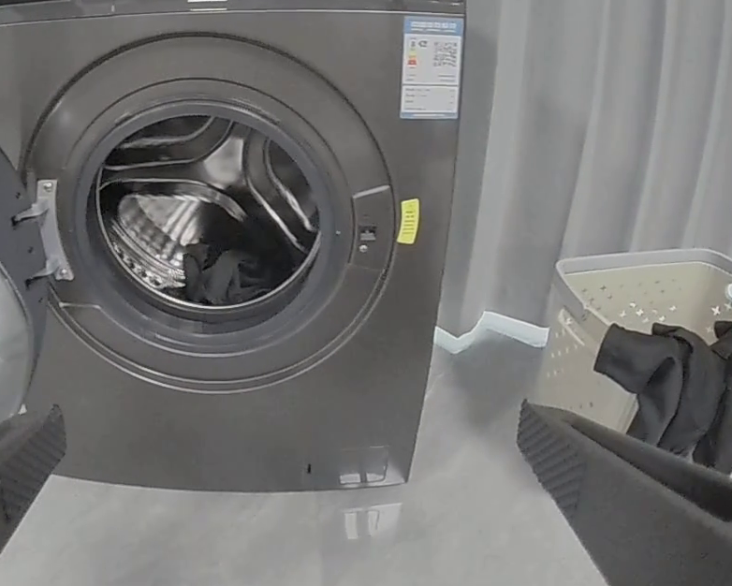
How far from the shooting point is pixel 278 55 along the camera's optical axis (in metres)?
0.458

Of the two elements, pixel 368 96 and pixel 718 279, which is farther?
pixel 718 279

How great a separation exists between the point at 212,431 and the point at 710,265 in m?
0.915

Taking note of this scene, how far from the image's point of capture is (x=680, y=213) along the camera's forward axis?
116.0 cm

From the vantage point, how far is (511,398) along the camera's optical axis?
1.053 meters

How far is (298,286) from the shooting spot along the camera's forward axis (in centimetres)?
63.3

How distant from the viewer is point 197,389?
65.6 centimetres

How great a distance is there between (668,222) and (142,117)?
4.093 feet

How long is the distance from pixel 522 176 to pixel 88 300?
0.933 metres

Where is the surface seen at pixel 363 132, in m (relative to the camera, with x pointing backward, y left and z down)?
(-0.517, 0.000, -0.175)

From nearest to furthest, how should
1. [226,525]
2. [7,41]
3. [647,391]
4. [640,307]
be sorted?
[7,41] → [647,391] → [226,525] → [640,307]

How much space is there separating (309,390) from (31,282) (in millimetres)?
388

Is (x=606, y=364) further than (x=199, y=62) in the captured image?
Yes

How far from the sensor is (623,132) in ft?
3.396

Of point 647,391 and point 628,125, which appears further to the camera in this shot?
point 628,125

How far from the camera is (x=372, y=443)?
29.80 inches

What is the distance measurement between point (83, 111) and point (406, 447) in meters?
0.660

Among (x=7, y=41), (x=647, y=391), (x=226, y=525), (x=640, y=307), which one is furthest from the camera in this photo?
(x=640, y=307)

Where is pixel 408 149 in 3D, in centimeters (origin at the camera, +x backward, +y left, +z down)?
(-53.1, -5.0, -15.8)

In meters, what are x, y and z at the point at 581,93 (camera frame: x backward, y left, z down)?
(-0.953, -0.476, -0.401)

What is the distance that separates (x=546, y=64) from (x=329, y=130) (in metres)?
0.689

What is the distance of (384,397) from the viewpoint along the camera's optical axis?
710 mm

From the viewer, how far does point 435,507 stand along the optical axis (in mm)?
807
